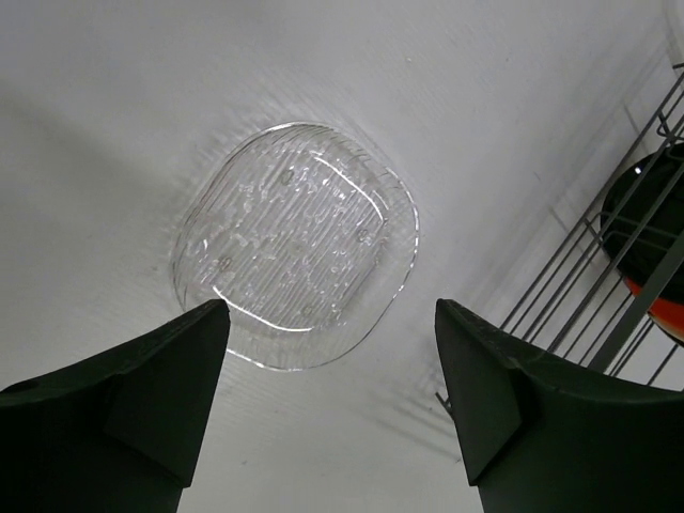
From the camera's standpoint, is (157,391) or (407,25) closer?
(157,391)

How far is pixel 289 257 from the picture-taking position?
0.863ft

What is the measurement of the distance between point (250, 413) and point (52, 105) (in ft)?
0.699

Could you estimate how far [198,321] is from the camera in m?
0.121

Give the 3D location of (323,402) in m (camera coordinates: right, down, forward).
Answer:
(-0.016, 0.105, 0.312)

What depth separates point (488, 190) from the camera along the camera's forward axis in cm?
31.6

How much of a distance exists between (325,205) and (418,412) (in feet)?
0.678

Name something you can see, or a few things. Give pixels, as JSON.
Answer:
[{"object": "clear plate", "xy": [294, 246]}]

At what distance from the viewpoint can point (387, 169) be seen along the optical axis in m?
0.274

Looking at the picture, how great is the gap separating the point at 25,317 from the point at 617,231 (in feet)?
1.418

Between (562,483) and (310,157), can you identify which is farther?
(310,157)

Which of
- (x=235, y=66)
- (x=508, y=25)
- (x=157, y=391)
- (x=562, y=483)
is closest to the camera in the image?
(x=562, y=483)

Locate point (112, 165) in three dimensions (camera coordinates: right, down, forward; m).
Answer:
(-0.116, -0.049, 0.207)

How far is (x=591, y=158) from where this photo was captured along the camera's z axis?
35.4 cm

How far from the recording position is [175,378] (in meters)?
0.105

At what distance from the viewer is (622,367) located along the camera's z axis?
0.473 meters

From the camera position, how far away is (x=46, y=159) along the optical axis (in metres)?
0.195

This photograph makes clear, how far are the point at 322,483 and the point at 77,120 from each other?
1.004 ft
